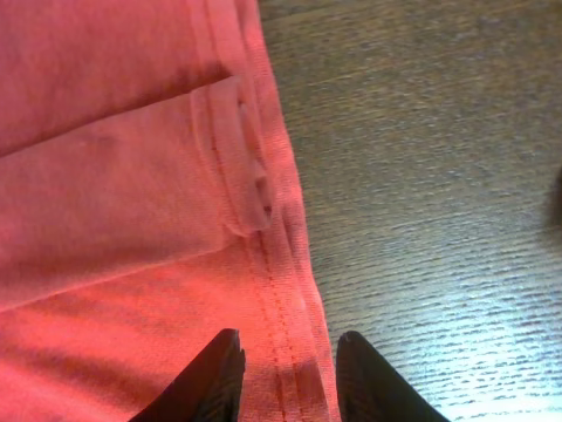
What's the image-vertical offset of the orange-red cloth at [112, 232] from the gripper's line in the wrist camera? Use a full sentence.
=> The up/down offset of the orange-red cloth at [112, 232] from the tool axis, in the tool frame, is 1.1 cm up.
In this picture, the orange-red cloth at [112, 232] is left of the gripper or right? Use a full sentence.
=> Relative to my fingers, the orange-red cloth at [112, 232] is on my left.
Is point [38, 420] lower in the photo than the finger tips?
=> Yes.
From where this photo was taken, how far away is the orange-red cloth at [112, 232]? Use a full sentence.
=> From the look of it, the orange-red cloth at [112, 232] is 12.8 cm from the camera.
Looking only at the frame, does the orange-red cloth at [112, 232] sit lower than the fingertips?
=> No.
